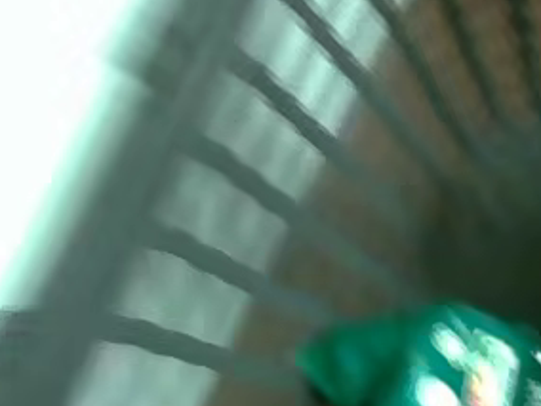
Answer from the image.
Input: how far away is the spot at pixel (460, 82) from the camera in this shot
In inches, please.
Output: 13.3 inches
Input: Which one is closer up, the spot at pixel (530, 351) or the spot at pixel (334, 296)?
Output: the spot at pixel (530, 351)
Input: From the spot at pixel (334, 296), how far is the spot at pixel (530, 351), in inches?
Output: 3.9 inches
Input: The spot at pixel (519, 18): less than 20 inches from camera? Reply YES or NO.
Output: YES
